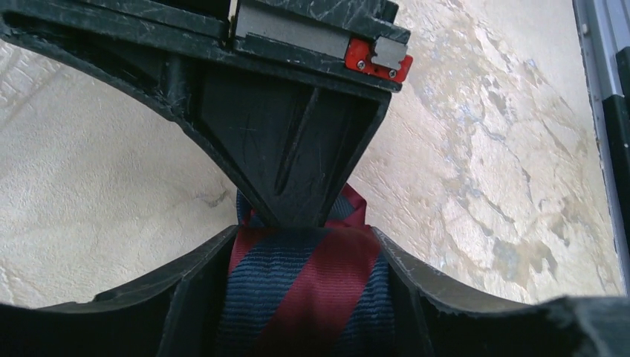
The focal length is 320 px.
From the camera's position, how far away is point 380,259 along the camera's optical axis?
104 mm

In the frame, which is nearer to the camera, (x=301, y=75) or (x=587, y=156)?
(x=301, y=75)

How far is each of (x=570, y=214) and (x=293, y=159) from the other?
0.705ft

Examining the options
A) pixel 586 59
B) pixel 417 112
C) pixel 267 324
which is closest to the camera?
pixel 267 324

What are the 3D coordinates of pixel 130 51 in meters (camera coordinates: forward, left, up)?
(0.084, 0.050, 0.034)

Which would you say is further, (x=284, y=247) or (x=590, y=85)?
(x=590, y=85)

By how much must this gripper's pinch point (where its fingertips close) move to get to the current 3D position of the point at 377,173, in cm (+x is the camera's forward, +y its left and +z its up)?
(4.3, -4.2, 2.8)

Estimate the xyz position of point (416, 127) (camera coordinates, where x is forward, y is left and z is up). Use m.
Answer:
(0.215, -0.065, 0.035)

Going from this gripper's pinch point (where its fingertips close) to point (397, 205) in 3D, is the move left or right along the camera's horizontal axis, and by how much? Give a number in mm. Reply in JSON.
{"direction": "right", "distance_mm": 52}

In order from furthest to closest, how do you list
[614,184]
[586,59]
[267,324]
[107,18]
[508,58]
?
1. [586,59]
2. [508,58]
3. [614,184]
4. [267,324]
5. [107,18]

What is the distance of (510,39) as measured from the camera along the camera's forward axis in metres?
0.293

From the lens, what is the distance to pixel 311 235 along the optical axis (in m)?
0.110

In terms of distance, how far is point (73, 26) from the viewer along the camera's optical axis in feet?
0.237

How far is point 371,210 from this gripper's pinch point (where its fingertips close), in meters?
0.048

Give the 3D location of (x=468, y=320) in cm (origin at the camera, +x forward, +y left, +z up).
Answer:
(4.6, -2.1, -2.0)

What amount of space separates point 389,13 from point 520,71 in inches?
9.92

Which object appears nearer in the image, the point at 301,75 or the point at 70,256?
the point at 301,75

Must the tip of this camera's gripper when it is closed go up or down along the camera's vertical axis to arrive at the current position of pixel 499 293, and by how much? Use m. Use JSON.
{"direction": "down", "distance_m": 0.040}

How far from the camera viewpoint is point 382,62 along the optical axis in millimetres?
85

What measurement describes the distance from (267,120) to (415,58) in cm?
18.3

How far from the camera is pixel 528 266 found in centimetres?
19.2

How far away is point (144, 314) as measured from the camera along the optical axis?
0.205ft

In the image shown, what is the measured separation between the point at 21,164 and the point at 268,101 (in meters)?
0.125

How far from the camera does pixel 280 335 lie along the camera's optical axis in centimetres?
9.2

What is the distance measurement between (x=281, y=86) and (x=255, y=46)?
2.1 centimetres

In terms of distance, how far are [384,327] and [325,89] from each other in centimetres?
7.3

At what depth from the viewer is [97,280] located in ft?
0.430
